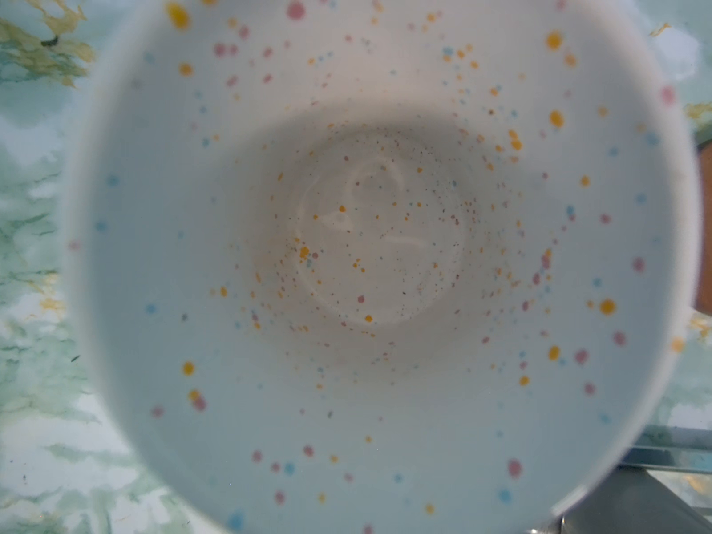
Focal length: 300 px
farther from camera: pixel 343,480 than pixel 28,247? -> Nope
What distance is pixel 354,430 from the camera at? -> ~7.0 centimetres
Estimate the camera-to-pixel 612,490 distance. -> ~17.5 centimetres
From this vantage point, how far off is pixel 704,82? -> ~16.3 centimetres
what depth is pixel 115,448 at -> ~19.3 centimetres
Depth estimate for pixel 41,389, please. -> ~19.0 centimetres
